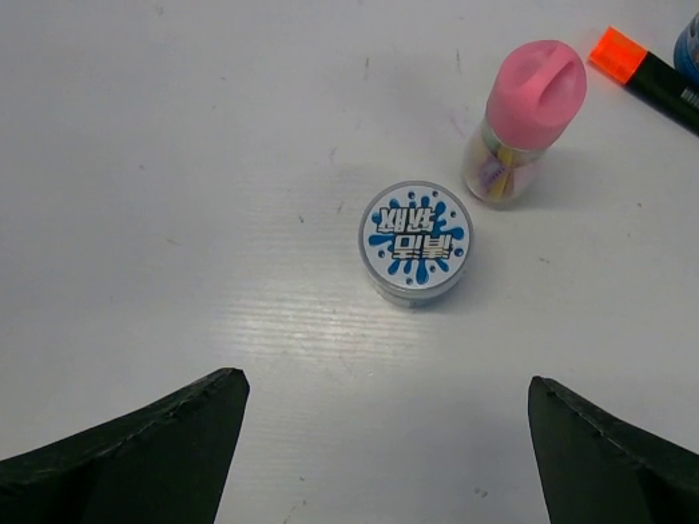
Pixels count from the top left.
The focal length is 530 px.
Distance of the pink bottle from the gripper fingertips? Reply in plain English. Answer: It measures 15.7 cm.
